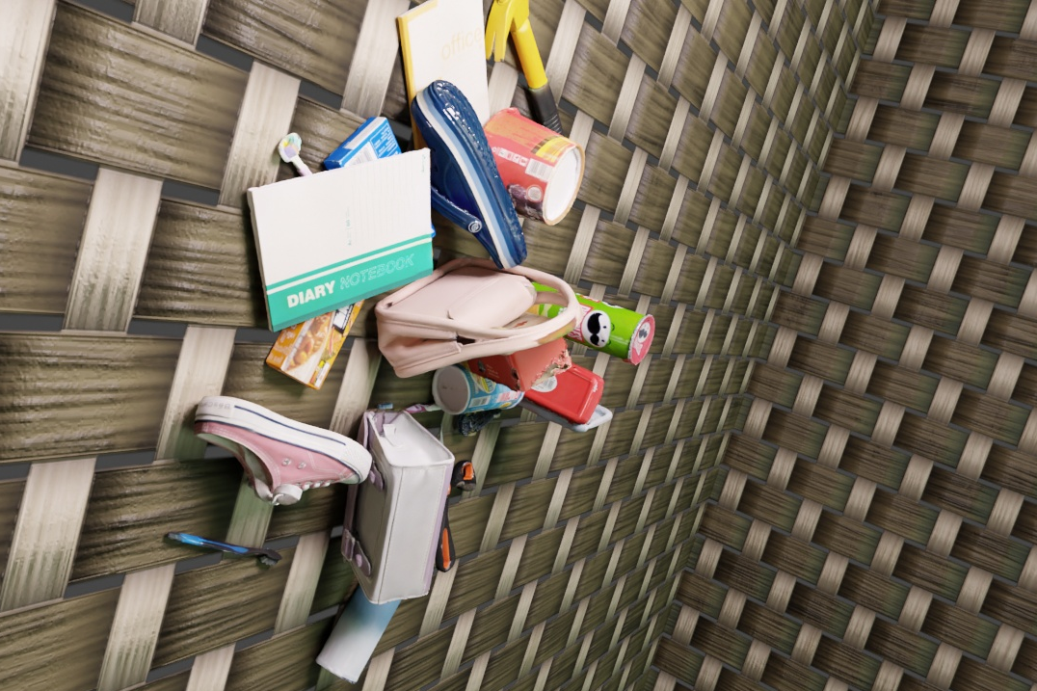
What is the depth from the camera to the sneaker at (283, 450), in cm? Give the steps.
Edges: (194, 417), (367, 478)
Real size parallel to the image plane ≈ 19.2 cm
Size in the image = √((367 - 194)² + (478 - 417)²) = 183 px
Focal length ≈ 880 px
Distance from the camera = focal length × real size / size in the image = 880 × 19.2 / 183 = 92.3 cm
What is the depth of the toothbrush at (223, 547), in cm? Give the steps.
Edges: (167, 533), (279, 560)
Real size parallel to the image plane ≈ 12.6 cm
Size in the image = √((279 - 167)² + (560 - 533)²) = 115 px
Distance from the camera = focal length × real size / size in the image = 880 × 12.6 / 115 = 96.4 cm
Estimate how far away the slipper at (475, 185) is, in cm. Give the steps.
Edges: (431, 82), (504, 268)
Real size parallel to the image plane ≈ 23.4 cm
Size in the image = √((504 - 431)² + (268 - 82)²) = 200 px
Distance from the camera = focal length × real size / size in the image = 880 × 23.4 / 200 = 103.0 cm
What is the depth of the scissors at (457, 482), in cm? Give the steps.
Edges: (467, 459), (444, 572)
Real size parallel to the image plane ≈ 16.8 cm
Size in the image = √((467 - 444)² + (572 - 459)²) = 115 px
Distance from the camera = focal length × real size / size in the image = 880 × 16.8 / 115 = 128.6 cm
